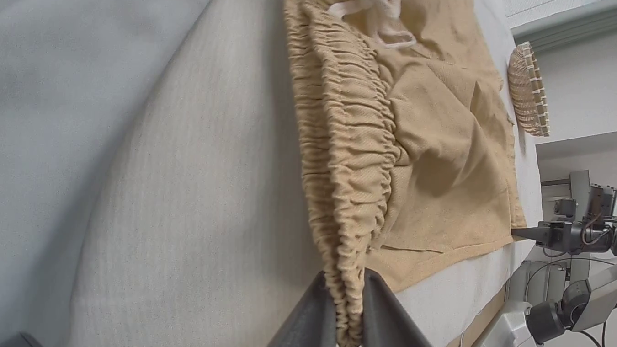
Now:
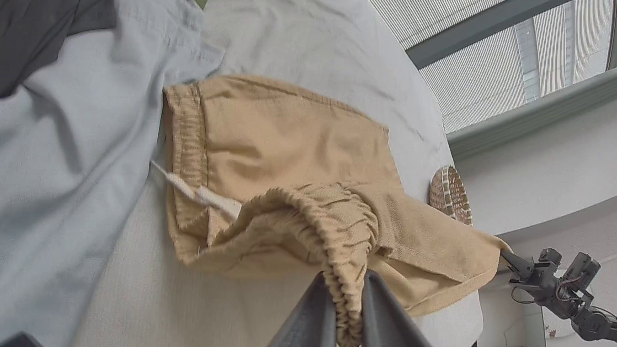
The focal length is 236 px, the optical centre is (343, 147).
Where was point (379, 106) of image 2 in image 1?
out of view
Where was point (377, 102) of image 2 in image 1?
out of view
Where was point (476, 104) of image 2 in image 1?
out of view
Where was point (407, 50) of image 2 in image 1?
out of view
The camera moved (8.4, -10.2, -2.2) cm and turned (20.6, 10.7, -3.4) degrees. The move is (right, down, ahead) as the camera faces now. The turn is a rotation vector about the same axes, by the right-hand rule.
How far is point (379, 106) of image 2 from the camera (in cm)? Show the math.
Same point in image 1: out of view, so can't triangulate
Estimated depth ≈ 58.7 cm
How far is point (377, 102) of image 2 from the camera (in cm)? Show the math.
Same point in image 1: out of view, so can't triangulate
Estimated depth ≈ 58.9 cm
